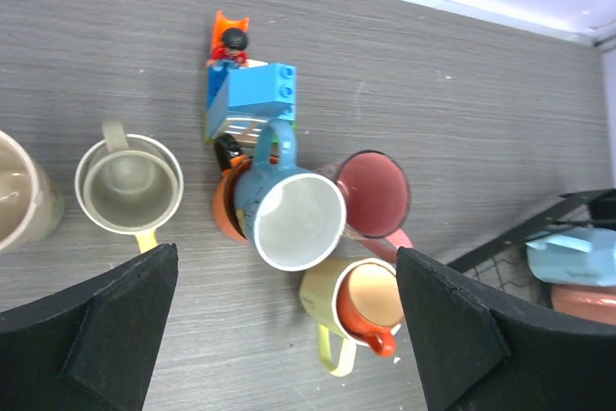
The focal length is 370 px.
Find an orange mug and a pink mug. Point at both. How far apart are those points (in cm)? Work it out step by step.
Orange mug: pixel (368, 303), depth ≈ 33.9 cm
Pink mug: pixel (368, 176), depth ≈ 36.6 cm
Gap across the image ≈ 11.9 cm
Depth gap = 36.6 - 33.9 = 2.7 cm
Distance = √(gap across the image² + depth gap²) = √(11.9² + 2.7²) = 12.2 cm
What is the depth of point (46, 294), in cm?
35.6
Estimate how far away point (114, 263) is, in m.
0.379
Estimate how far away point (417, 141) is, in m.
0.532
